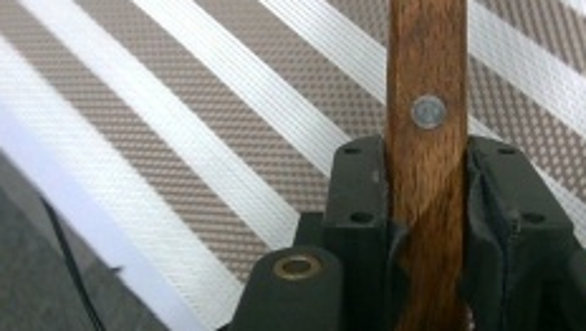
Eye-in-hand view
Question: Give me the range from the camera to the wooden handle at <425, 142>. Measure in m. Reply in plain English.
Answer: It's 0.098 m away.

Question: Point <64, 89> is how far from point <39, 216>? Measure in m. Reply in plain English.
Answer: Estimated: 1.086 m.

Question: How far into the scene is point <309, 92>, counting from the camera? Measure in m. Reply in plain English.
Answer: Close to 0.145 m.

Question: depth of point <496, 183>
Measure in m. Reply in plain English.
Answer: I'd say 0.087 m.

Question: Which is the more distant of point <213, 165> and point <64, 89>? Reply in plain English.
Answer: Point <64, 89> is more distant.

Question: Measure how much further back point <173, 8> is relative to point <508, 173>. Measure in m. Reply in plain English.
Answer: Just about 0.077 m.

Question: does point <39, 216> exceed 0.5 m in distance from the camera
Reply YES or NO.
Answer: YES.

